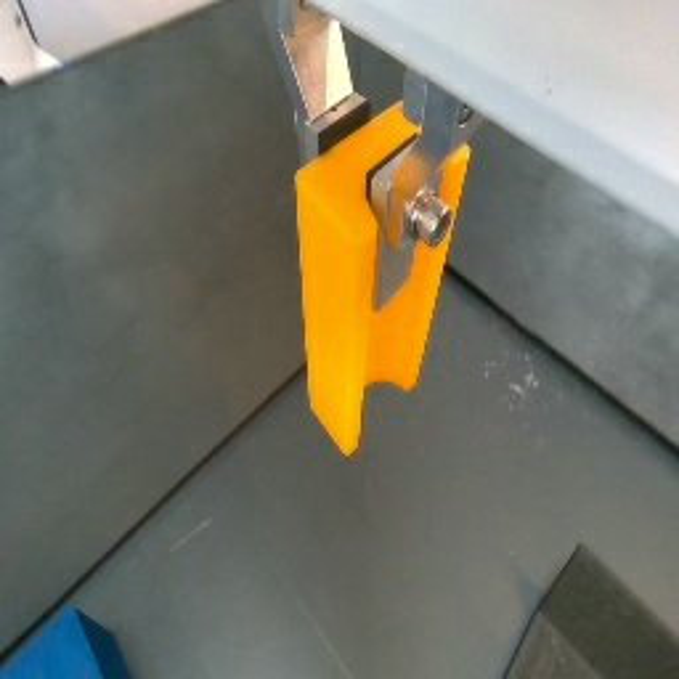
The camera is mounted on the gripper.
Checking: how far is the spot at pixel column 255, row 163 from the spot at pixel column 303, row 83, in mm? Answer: 205 millimeters.
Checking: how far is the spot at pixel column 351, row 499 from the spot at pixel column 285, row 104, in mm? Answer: 232 millimeters.
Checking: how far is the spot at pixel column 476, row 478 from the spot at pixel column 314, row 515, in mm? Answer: 118 millimeters.
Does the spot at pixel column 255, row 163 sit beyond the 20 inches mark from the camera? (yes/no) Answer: No.
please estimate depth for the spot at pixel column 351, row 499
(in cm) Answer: 29.2 centimeters.
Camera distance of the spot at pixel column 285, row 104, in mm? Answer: 326 millimeters.
